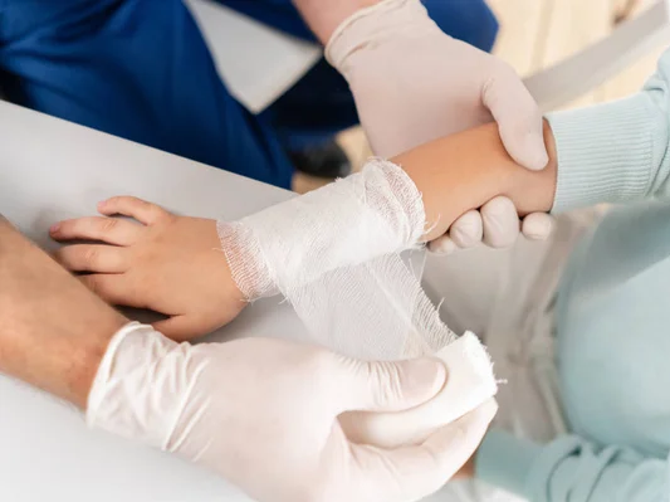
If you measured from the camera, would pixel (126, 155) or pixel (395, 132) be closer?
Pixel (126, 155).
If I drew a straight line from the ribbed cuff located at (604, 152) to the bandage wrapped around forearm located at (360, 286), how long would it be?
19.1 centimeters.
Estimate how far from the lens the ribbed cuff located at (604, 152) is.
63.5 centimeters.
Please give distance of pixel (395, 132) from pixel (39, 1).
27.5 centimeters.
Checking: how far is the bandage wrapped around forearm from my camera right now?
58.2 centimeters.
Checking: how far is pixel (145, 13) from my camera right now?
73.4 centimeters.
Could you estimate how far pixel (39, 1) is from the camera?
68.7 centimeters.
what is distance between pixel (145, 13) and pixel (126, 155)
17.0 centimeters.
